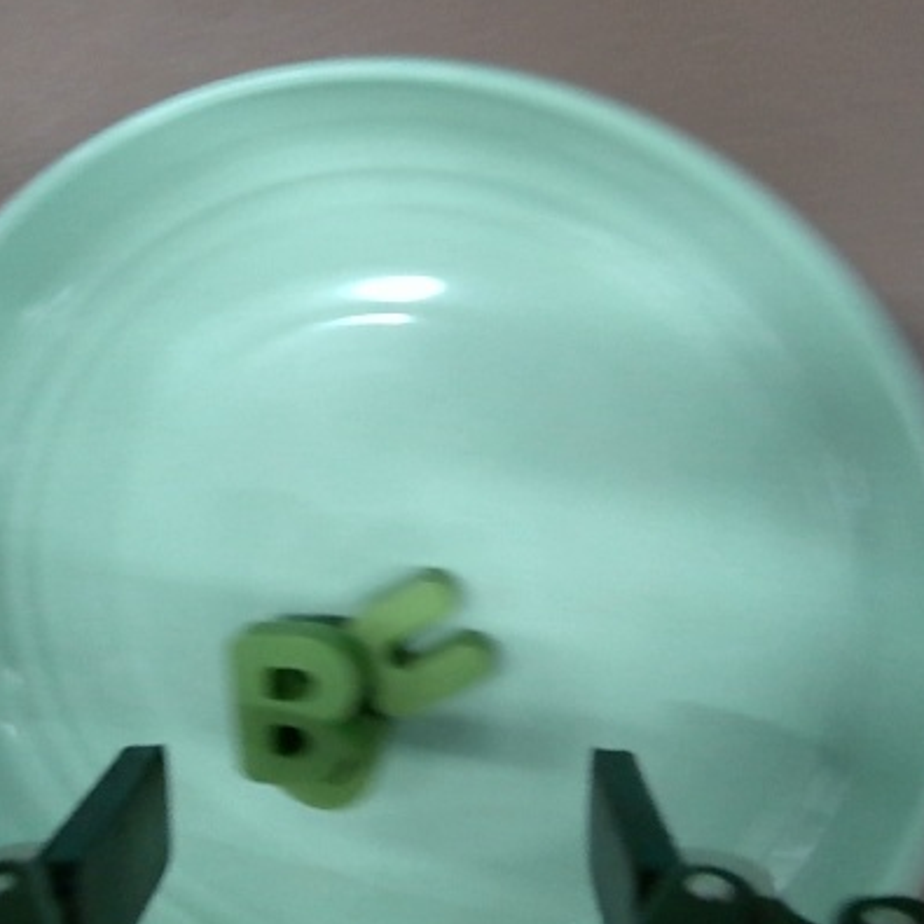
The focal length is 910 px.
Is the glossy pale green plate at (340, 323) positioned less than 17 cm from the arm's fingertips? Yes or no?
yes
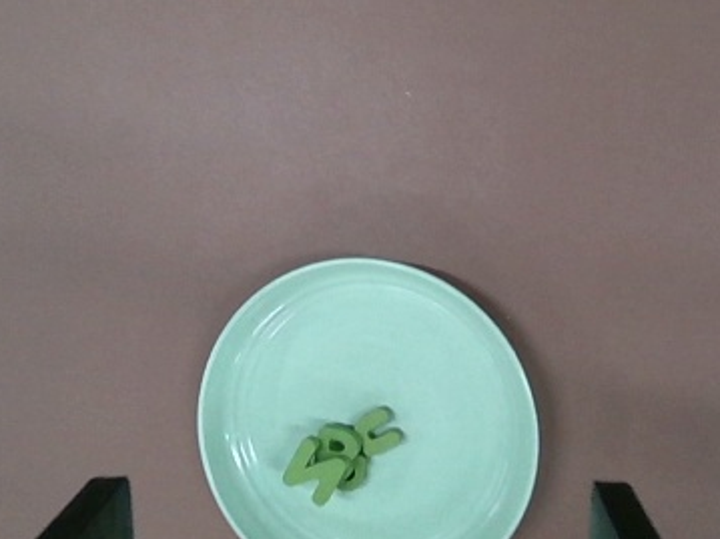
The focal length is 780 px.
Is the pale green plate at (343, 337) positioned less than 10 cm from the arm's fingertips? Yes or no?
no
